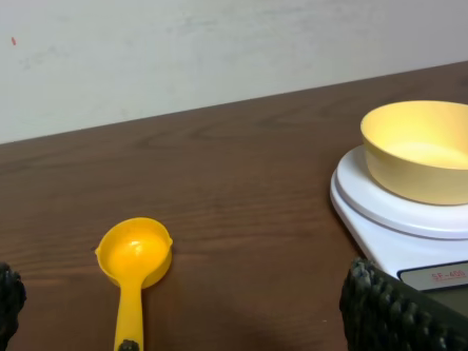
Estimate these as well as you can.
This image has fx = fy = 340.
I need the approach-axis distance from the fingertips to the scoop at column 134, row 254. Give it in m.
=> Roughly 0.175 m
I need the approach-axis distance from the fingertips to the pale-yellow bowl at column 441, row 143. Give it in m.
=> Roughly 0.231 m
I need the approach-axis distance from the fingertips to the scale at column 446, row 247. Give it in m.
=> Roughly 0.132 m
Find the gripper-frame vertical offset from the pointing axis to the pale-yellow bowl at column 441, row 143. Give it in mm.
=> 55 mm down
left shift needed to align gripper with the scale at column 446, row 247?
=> No
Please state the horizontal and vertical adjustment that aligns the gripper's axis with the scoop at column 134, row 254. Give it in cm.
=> 4.6 cm left; 14.1 cm down
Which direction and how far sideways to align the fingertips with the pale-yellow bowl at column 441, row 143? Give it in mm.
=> 247 mm right
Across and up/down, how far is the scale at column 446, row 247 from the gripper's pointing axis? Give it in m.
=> 0.198 m right; 0.097 m down
